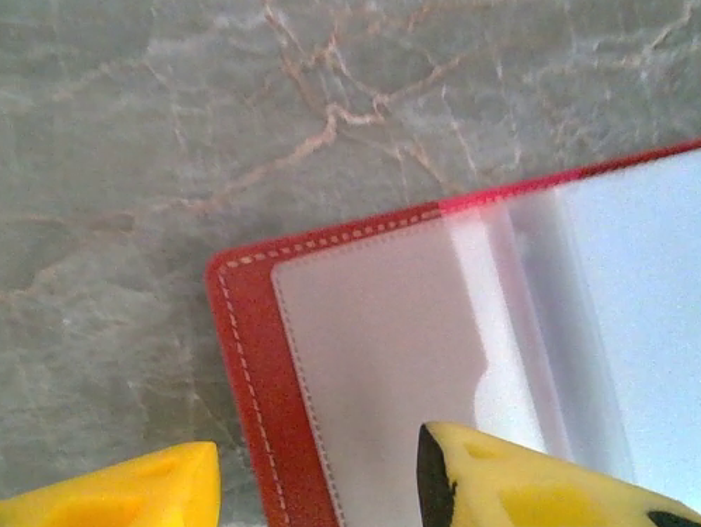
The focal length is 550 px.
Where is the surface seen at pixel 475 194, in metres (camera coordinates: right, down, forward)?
(0.031, -0.017, 0.139)

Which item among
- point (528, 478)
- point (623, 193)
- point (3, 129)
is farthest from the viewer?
point (623, 193)

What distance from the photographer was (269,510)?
0.412 ft

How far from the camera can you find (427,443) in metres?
0.09

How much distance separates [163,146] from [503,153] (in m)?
0.09

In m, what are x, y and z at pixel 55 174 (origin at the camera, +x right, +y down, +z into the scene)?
(-0.068, -0.020, 0.121)

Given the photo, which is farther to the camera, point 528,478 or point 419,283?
point 419,283

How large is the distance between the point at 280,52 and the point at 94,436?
0.10 meters

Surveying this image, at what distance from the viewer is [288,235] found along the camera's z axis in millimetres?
133

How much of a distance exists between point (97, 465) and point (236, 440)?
0.03 m

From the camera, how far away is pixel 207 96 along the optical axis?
12.9 cm

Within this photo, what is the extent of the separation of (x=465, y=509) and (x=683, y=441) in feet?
0.36

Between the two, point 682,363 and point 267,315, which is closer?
point 267,315

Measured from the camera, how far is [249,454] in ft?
0.43

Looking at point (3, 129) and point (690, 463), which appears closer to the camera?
point (3, 129)

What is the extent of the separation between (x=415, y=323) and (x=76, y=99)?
0.09 metres

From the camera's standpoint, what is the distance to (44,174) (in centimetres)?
12.0

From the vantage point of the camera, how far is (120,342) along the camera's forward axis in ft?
0.41

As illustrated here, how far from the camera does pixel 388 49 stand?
138 mm

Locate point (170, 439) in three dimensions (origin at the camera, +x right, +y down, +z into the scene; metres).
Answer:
(-0.042, 0.041, 0.128)

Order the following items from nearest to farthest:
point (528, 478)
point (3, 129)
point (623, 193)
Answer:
point (528, 478) < point (3, 129) < point (623, 193)

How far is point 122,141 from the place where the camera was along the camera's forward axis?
0.12m

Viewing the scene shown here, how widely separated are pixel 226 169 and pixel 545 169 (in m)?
0.08
